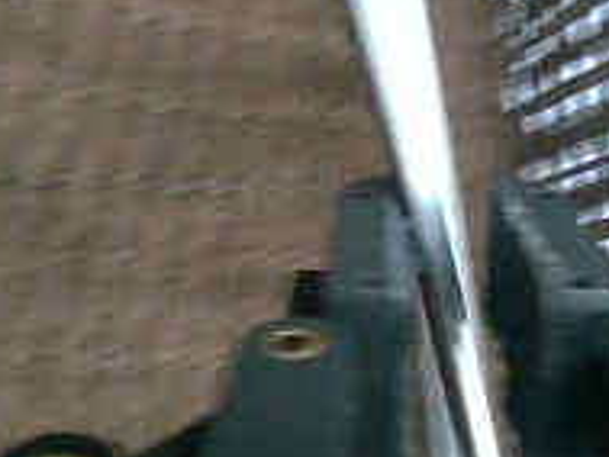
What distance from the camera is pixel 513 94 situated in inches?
10.31

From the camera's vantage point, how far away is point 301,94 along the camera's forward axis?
233mm

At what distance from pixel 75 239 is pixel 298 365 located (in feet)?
0.468

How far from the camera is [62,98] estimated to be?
7.92 inches

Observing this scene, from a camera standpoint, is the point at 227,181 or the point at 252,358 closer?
the point at 252,358

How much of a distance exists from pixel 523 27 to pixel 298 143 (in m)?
0.104

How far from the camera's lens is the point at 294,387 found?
0.064 metres

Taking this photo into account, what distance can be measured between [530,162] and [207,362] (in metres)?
0.135

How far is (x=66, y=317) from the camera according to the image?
0.631ft

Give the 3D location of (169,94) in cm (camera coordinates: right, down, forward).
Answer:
(-4.0, -4.0, 21.4)

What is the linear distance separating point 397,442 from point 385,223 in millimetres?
28

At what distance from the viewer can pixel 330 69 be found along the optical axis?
240mm

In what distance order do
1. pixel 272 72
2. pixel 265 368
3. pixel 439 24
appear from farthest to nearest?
1. pixel 439 24
2. pixel 272 72
3. pixel 265 368

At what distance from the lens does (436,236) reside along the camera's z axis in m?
0.103

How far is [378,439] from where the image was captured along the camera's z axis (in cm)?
8.2

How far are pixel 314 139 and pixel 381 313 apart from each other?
0.158 metres

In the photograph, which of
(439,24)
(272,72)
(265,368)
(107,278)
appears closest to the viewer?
(265,368)

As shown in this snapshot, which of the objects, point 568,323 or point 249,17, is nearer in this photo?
point 568,323

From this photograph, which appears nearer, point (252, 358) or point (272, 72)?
point (252, 358)

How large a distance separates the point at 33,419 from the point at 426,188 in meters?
0.131

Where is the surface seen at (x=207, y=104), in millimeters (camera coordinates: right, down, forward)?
(-29, -38, 219)

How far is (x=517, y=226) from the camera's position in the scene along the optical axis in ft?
0.300

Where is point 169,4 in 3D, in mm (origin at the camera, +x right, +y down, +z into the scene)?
(-41, -70, 219)
